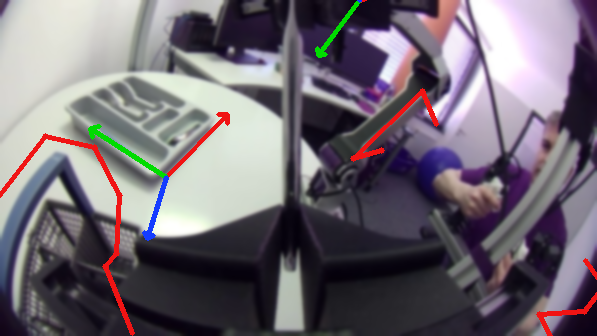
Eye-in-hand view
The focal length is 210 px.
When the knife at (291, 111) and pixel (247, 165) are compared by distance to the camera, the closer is the knife at (291, 111).
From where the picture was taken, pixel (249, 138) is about 60.5 centimeters away.
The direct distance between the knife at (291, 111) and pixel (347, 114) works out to 202.4 centimeters.
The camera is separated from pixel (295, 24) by 7.5 centimeters.
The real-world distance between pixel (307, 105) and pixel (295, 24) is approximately 236.7 centimeters.
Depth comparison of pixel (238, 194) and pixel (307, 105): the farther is pixel (307, 105).
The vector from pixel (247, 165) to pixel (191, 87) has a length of 45.8 centimeters.
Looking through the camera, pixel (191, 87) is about 73.3 centimeters away.
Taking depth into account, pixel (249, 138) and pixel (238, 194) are 22.3 centimeters apart.
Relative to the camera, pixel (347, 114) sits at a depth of 199.7 centimeters.
